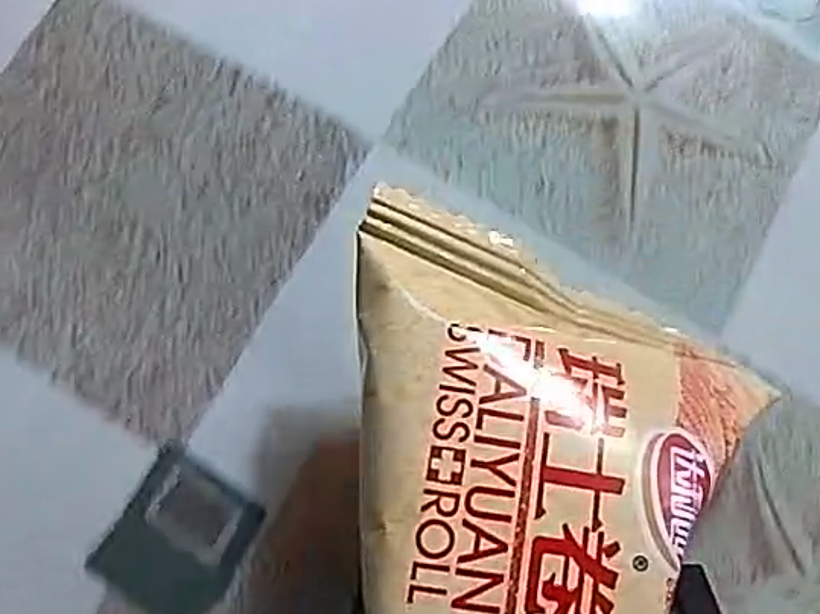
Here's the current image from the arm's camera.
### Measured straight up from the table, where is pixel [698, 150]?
About 0.000m.

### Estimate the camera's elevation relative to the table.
About 0.144m.

